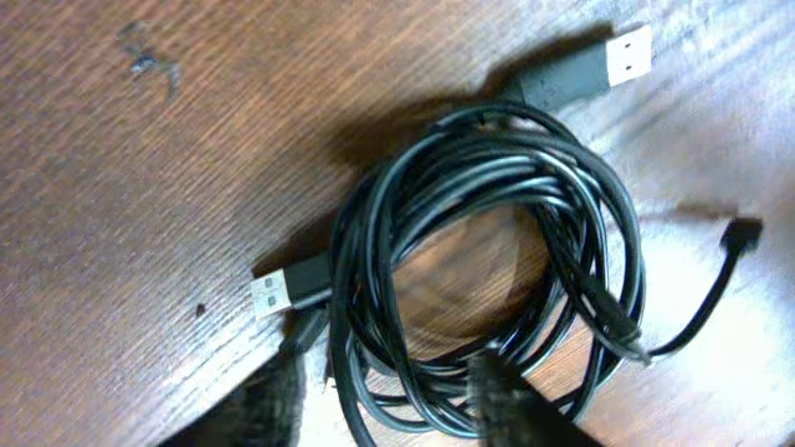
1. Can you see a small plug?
yes
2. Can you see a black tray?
no
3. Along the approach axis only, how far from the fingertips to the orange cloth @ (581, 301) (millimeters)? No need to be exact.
I can't find the orange cloth in this picture.
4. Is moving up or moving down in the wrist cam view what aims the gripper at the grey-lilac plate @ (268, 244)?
This photo doesn't show any grey-lilac plate.
